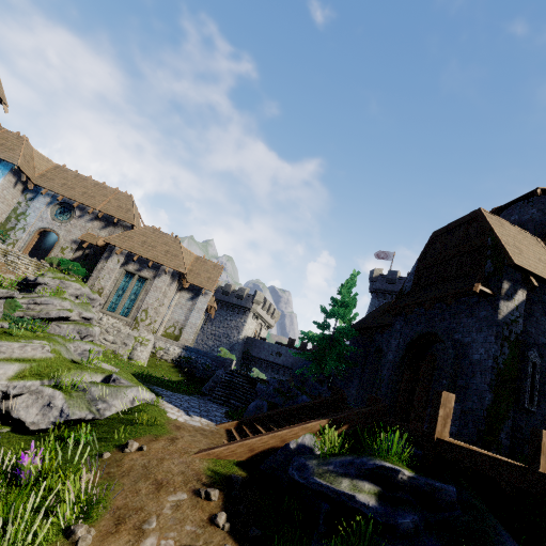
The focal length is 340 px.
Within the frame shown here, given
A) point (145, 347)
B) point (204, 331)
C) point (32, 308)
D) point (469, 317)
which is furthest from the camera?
point (204, 331)

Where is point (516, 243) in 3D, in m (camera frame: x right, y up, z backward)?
(9.16, 1.11, -12.10)

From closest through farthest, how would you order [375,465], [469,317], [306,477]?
[375,465] → [306,477] → [469,317]

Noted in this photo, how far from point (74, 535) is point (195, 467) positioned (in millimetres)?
2825

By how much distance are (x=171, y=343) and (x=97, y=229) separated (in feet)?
40.7

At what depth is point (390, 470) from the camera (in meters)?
6.59

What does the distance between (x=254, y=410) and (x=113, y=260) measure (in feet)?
64.3

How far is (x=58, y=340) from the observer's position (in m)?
13.5

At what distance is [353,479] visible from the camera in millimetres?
6765

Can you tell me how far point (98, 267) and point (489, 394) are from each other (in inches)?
1094

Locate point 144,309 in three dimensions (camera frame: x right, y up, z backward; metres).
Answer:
(-10.06, -2.90, -28.18)

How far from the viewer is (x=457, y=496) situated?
665 centimetres

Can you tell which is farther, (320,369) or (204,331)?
(204,331)

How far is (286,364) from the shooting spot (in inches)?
1908

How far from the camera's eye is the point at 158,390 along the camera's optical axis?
649 inches

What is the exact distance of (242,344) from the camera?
51.8 meters

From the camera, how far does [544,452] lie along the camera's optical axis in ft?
25.9

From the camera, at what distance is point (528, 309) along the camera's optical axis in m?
10.9

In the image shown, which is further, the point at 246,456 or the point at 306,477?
the point at 246,456

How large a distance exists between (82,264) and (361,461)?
3041 centimetres

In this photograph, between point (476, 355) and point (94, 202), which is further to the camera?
point (94, 202)

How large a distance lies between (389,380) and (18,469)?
498 inches

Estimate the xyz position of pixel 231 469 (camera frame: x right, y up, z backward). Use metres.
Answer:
(-1.01, -4.96, -8.77)
